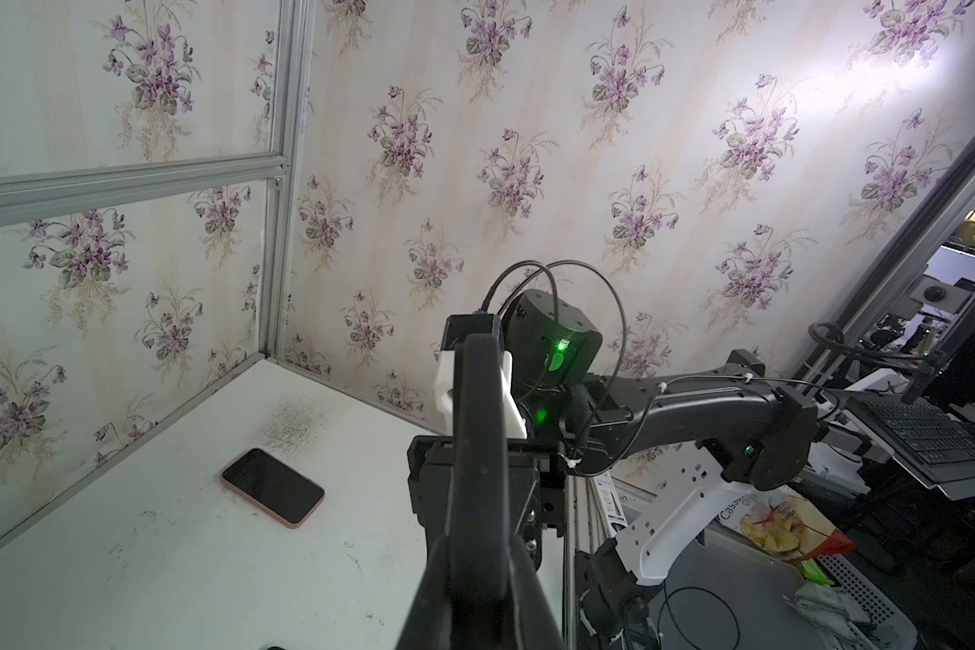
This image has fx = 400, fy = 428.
Input: Distance of the phone @ (257,475) from the lens, in centimeters?
Output: 63.9 cm
Input: What's your best estimate of how long the phone @ (257,475) is, in centimeters?
Output: 15.2 cm
